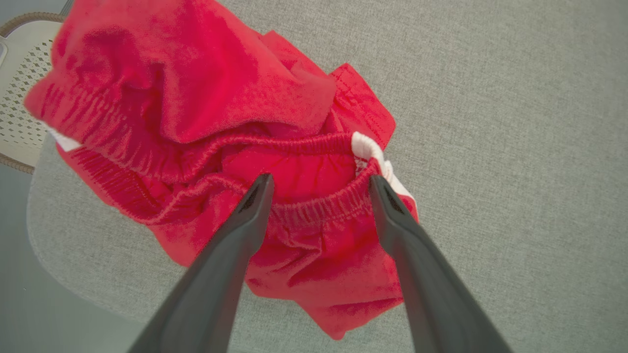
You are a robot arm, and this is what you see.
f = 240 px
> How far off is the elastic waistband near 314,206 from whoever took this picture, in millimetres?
about 114 millimetres
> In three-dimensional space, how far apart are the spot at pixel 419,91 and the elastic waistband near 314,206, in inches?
about 4.9 inches
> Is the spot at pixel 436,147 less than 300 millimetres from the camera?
yes
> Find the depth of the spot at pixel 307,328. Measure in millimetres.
about 162 millimetres
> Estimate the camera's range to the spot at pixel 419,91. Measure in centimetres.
about 17.6 centimetres
